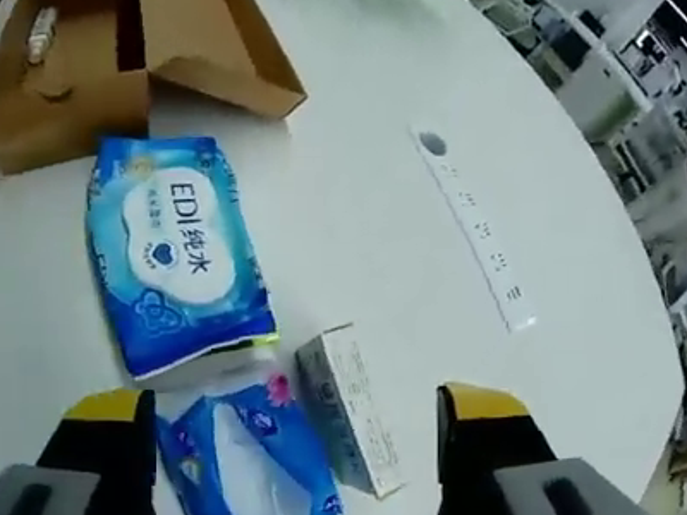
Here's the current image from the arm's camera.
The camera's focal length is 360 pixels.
What's the spatial distance between the small flowered tissue pack @ (251, 476) and the flat white strip @ (474, 230)?
A. 16.5cm B. 23.9cm C. 49.7cm D. 34.4cm
D.

If I'm looking through this camera, how far away is the little white carton @ (349, 411)?
A. 10.4cm B. 5.2cm C. 41.4cm D. 20.8cm
D.

camera to point (205, 412) distance pls
A. 8.6cm B. 18.2cm C. 12.5cm D. 26.4cm
B.

Which of these is closer to the viewer: point (440, 357) or the flat white strip @ (474, 230)?
A. point (440, 357) B. the flat white strip @ (474, 230)
A.

How much distance lies between the little white carton @ (349, 411) and the box @ (62, 67), point to point?
A. 21.7cm B. 45.5cm
B.

What is the true 3D distance from point (416, 376) to point (478, 169)?
A. 29.6cm B. 54.2cm
A.

Give the 3D distance separating point (440, 357) and point (382, 150).
A. 16.1cm B. 23.4cm
B.

Between the small flowered tissue pack @ (251, 476) and the box @ (62, 67), which is nearer the lens?
A. the box B. the small flowered tissue pack
B.

